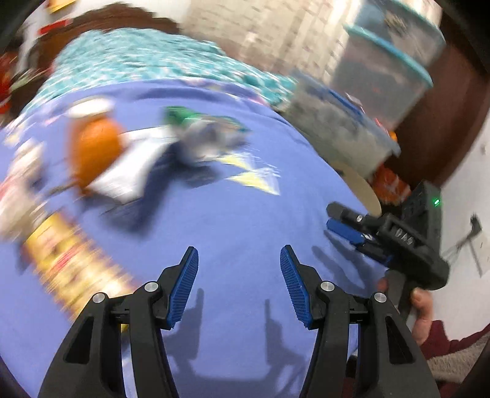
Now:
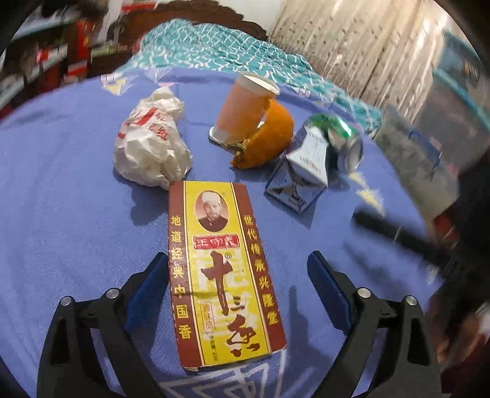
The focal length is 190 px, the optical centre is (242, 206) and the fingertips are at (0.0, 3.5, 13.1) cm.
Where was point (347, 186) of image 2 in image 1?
[219, 175]
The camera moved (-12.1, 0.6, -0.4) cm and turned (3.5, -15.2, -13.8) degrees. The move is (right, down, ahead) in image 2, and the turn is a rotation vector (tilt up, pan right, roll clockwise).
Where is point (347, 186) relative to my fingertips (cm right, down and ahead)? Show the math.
Match in image 1: (219, 175)
Lens distortion: too large to triangulate
Depth by eye: about 26.7 cm
Right of the camera: about 16.7 cm
Down from the camera: about -3.2 cm
From the fingertips = (right, down, depth) - fingertips = (16.7, -3.2, 26.7) - (0.0, 3.5, 13.1) = (16.7, -6.7, 13.6) cm
Would closing now pinch that exact spot? no
